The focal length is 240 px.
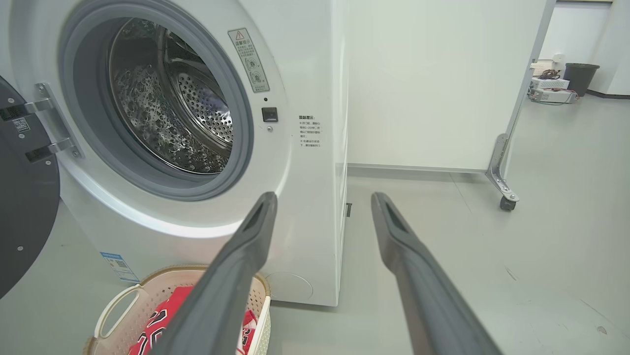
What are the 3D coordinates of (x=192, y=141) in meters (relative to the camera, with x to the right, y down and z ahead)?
(-0.334, -0.098, 0.672)

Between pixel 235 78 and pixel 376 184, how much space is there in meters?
0.759

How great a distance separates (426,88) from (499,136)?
1.006 feet

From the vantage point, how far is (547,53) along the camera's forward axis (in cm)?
208.1

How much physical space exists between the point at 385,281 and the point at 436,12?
2.385ft

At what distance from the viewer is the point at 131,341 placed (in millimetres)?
410

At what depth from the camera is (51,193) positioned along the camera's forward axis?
14.61 inches

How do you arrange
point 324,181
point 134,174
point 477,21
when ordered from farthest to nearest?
1. point 477,21
2. point 134,174
3. point 324,181

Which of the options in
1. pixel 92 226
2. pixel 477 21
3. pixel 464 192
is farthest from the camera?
pixel 464 192

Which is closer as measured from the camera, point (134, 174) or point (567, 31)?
point (134, 174)

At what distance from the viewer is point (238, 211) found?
0.421 m

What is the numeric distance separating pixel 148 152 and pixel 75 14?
245 millimetres

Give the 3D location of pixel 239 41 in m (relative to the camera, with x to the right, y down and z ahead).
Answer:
(-0.084, -0.157, 0.277)

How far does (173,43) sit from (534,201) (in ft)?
4.013

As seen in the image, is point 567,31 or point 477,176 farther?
point 567,31

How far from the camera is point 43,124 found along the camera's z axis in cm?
35.5

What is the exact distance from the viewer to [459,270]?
598mm

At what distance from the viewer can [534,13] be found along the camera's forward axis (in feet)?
1.961

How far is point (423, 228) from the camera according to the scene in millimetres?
738

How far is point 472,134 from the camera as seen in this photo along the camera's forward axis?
0.817 meters

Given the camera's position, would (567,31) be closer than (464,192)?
No

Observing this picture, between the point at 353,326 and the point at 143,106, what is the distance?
2.203 feet

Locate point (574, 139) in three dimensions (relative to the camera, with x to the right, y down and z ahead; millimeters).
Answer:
(1446, -210, 1258)
